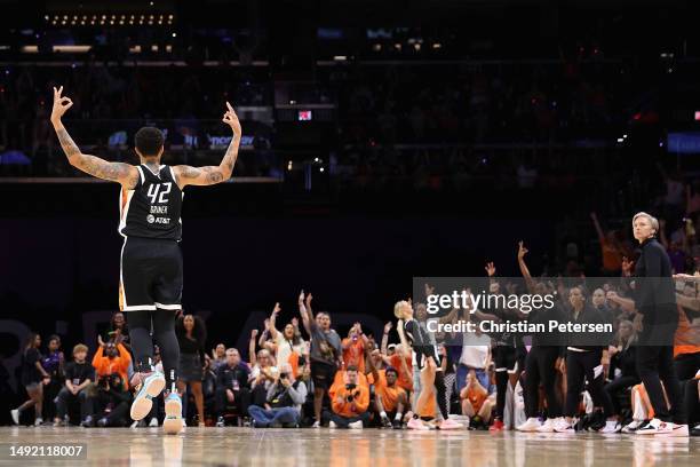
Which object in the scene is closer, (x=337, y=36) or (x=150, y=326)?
(x=150, y=326)

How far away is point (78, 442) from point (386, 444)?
231 cm

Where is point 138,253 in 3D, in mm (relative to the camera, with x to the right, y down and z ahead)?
(-1384, 131, 7152)

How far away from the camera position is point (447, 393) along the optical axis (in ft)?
51.2

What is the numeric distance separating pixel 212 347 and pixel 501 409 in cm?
806

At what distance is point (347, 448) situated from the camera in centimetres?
738

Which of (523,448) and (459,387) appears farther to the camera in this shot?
(459,387)

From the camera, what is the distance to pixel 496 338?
47.9 feet

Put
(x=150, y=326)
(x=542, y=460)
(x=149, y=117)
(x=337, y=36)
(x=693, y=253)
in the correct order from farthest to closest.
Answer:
1. (x=337, y=36)
2. (x=149, y=117)
3. (x=693, y=253)
4. (x=150, y=326)
5. (x=542, y=460)

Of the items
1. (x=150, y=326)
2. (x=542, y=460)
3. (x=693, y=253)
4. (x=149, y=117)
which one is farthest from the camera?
(x=149, y=117)

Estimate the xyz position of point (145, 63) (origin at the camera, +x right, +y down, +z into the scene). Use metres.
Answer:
(-4.17, -3.47, 22.27)

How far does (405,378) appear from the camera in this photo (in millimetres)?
16203

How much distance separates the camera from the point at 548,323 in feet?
40.4

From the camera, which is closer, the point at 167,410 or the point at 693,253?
the point at 167,410

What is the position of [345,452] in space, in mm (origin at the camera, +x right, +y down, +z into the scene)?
(-25, 1369, 6820)

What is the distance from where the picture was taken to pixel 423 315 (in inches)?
623

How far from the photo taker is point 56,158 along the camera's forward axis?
1936 cm

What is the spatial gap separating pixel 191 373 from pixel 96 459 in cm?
1081

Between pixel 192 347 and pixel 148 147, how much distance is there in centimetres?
954

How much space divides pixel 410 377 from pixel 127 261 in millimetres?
9398

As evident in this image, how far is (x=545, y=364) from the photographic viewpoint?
12.3 metres

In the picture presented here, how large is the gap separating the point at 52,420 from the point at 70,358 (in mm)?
3634

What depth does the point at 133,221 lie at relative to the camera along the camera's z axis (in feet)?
23.7
